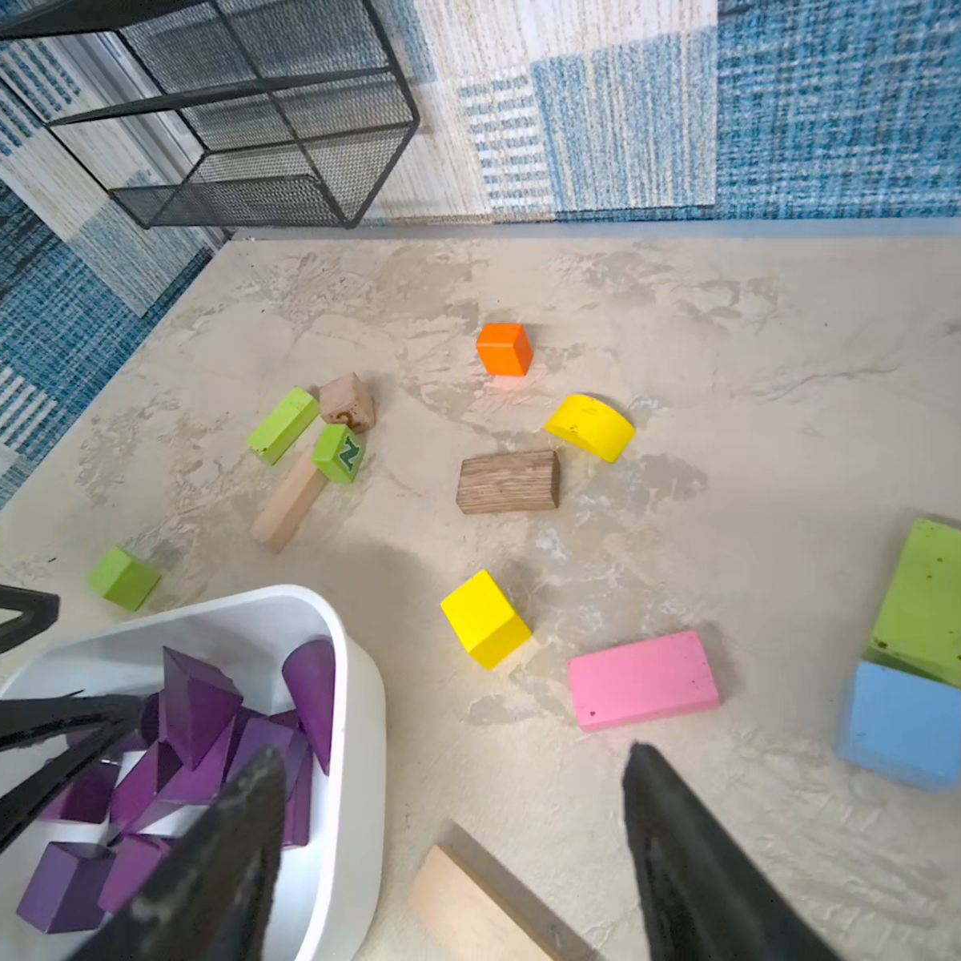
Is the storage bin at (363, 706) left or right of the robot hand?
left

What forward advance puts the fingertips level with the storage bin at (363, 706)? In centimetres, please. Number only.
12.1

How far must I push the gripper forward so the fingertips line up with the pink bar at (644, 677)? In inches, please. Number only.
4.6

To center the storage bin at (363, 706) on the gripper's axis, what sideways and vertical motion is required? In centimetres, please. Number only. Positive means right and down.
[-4.5, 11.7]

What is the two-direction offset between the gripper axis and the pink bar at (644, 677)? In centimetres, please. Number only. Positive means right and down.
[8.3, 9.5]

